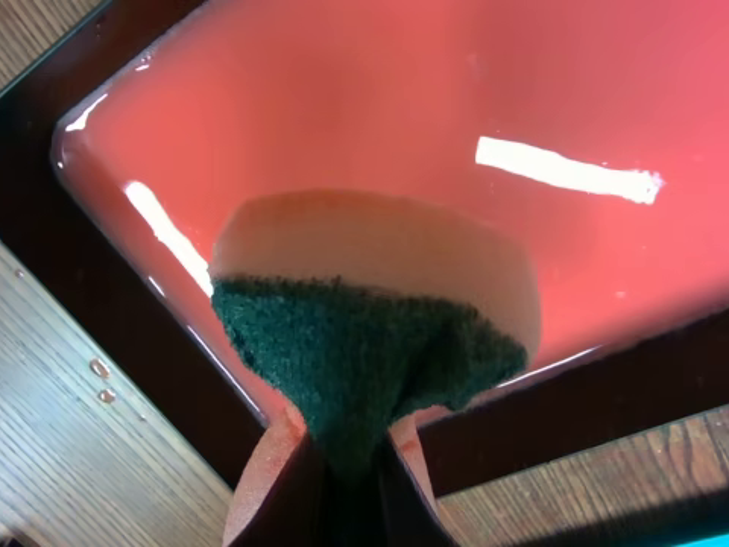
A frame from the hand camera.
the spot at pixel <618, 385> distance from viewpoint - 175mm
which farther the spot at pixel <140, 23> vs the spot at pixel <708, 363> - the spot at pixel <708, 363>
foreground pick, the spot at pixel <167, 397> vs the spot at pixel <87, 88> - the spot at pixel <87, 88>
straight-line distance the spot at pixel <618, 385> to the spot at pixel <482, 81> - 113mm
the spot at pixel <568, 63> distance to camera - 146mm
depth at the spot at pixel <482, 81> - 150mm
